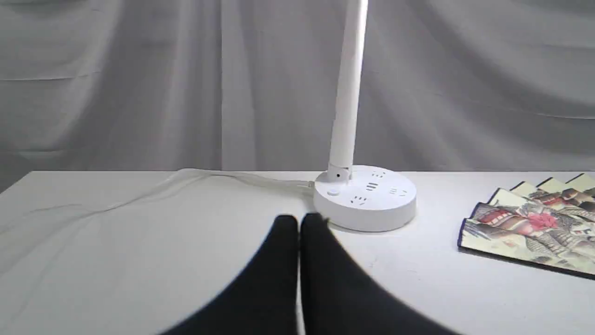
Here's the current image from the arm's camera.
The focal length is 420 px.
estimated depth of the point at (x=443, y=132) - 159 cm
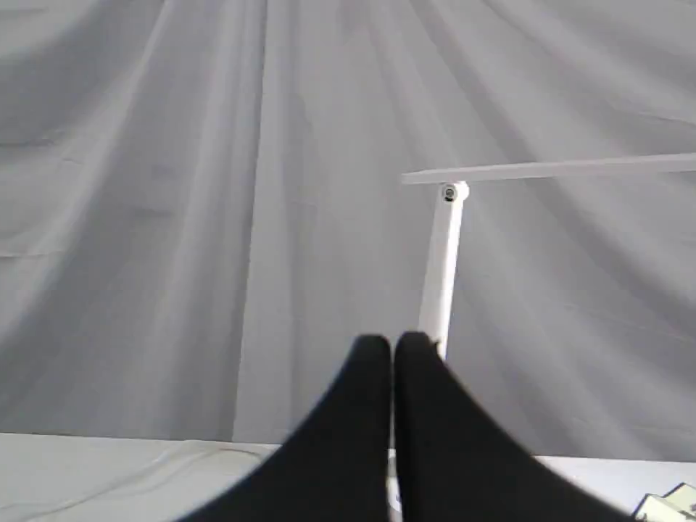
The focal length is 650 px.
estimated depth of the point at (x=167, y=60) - 151 cm
